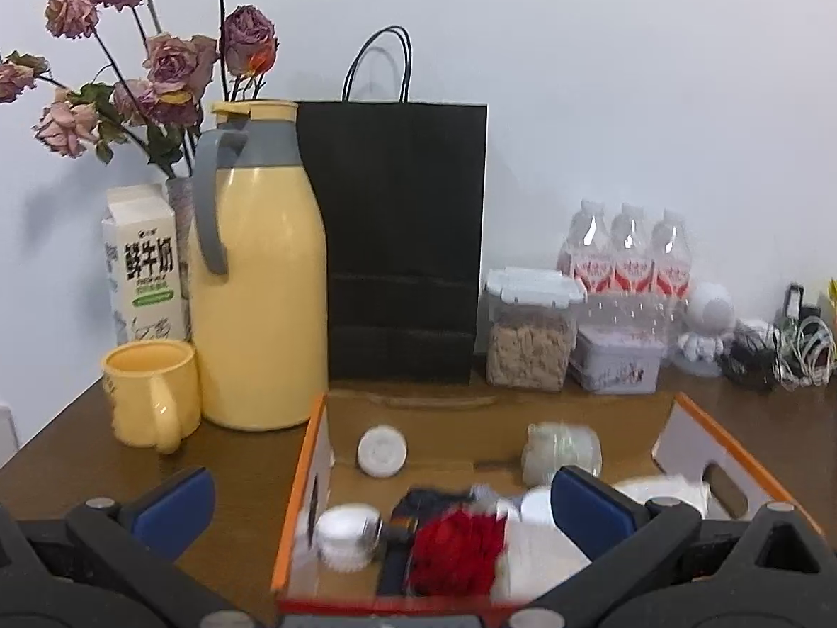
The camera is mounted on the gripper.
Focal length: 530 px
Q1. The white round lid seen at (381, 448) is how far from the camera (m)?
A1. About 0.429 meters.

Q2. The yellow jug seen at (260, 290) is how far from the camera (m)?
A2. About 0.463 meters.

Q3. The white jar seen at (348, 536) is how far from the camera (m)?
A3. About 0.319 meters.

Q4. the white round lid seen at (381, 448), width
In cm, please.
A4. About 4.2 centimeters.

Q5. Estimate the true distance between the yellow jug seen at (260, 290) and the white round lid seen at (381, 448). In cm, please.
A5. About 17.4 centimeters.

